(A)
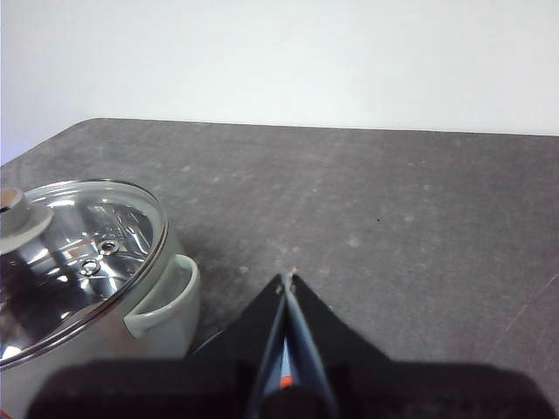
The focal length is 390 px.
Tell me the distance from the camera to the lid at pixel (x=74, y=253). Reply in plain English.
Looking through the camera, the lid at pixel (x=74, y=253) is about 444 millimeters away.
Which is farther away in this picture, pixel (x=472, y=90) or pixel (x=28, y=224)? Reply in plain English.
Of pixel (x=472, y=90) and pixel (x=28, y=224), the one with the larger depth is pixel (x=472, y=90).
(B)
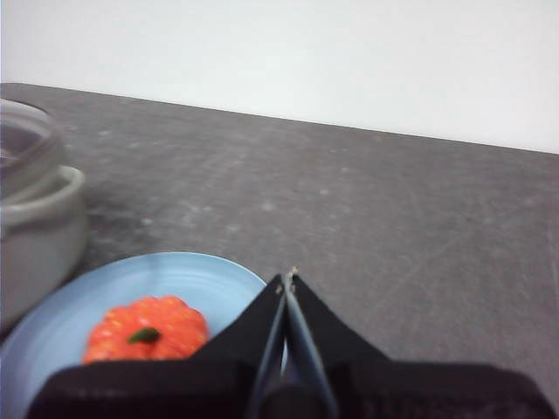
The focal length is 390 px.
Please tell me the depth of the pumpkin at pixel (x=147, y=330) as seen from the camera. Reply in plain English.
From the lens, the pumpkin at pixel (x=147, y=330) is about 244 millimeters away.
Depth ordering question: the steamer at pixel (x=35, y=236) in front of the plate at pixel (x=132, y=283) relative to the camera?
yep
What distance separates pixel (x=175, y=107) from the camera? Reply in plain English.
Measured from the camera, pixel (x=175, y=107) is 817 millimeters away.
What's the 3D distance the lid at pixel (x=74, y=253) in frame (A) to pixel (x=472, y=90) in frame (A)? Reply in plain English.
The lid at pixel (x=74, y=253) in frame (A) and pixel (x=472, y=90) in frame (A) are 649 millimeters apart.
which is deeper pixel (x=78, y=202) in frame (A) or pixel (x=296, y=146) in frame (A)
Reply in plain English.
Between pixel (x=296, y=146) in frame (A) and pixel (x=78, y=202) in frame (A), the one that lies farther from the camera is pixel (x=296, y=146) in frame (A).
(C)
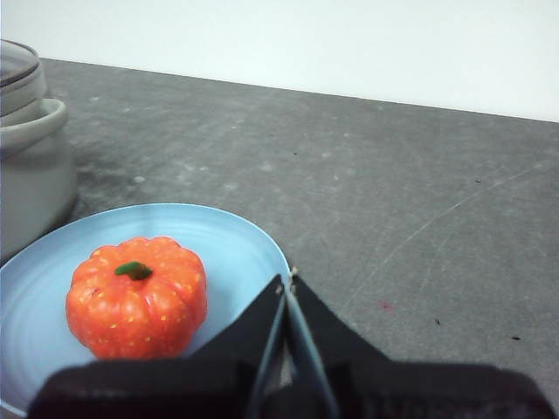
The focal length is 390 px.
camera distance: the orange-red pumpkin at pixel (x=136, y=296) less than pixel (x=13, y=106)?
yep
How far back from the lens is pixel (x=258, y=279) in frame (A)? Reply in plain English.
Along the camera's viewing axis, pixel (x=258, y=279) in frame (A) is 474 millimeters out.
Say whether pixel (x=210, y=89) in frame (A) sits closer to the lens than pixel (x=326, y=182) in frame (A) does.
nope
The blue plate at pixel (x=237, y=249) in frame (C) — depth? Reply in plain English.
The camera is separated from the blue plate at pixel (x=237, y=249) in frame (C) by 328 millimeters.
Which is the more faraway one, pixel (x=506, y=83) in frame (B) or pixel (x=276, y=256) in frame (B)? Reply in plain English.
Of pixel (x=506, y=83) in frame (B) and pixel (x=276, y=256) in frame (B), the camera is farther from pixel (x=506, y=83) in frame (B).
